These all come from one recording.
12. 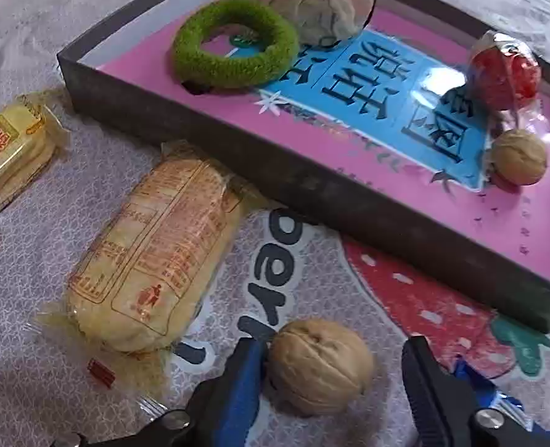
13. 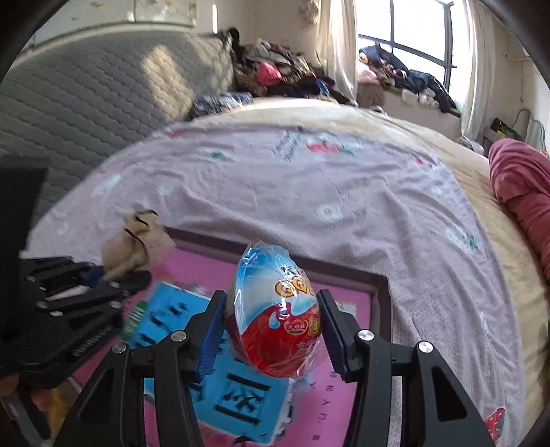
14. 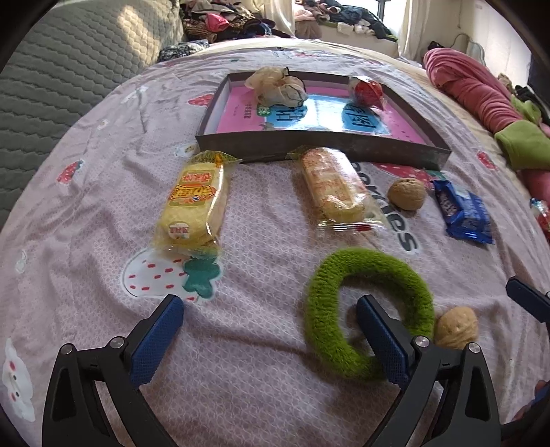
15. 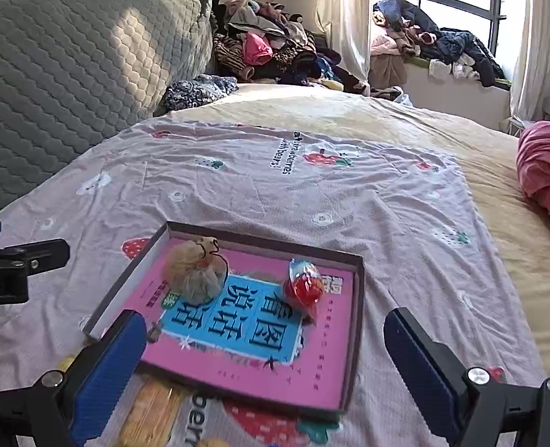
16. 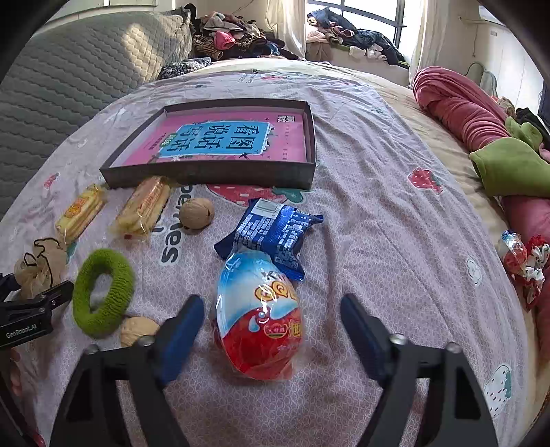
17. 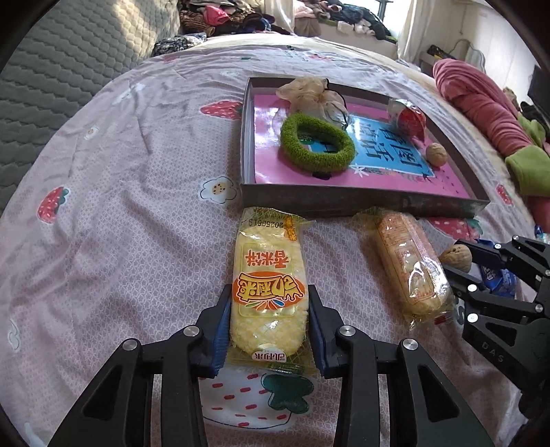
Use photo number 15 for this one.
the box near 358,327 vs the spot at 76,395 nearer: the spot at 76,395
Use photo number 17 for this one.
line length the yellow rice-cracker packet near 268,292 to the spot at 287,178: 11.1 cm
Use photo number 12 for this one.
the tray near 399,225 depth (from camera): 14.4 cm
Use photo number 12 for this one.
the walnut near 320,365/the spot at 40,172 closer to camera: the walnut near 320,365
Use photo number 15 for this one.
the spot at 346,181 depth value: 63.5 cm
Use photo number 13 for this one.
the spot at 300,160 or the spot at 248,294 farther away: the spot at 300,160
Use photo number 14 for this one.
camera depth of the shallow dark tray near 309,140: 18.4 cm
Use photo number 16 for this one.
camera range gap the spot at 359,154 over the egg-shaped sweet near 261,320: 18.4 cm
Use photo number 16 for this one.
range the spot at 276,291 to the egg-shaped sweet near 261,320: 1.7 cm
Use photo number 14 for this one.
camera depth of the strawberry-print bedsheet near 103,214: 15.4 cm
